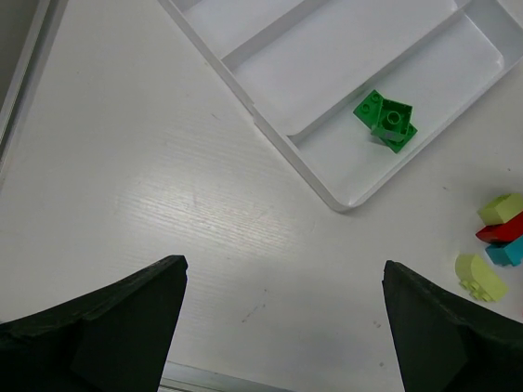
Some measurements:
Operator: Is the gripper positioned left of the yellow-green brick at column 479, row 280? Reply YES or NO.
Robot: YES
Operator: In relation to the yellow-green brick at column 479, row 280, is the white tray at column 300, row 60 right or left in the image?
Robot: left
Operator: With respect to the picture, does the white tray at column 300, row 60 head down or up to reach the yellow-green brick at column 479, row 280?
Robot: down
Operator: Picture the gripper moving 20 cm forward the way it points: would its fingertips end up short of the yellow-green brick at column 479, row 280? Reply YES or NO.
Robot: NO
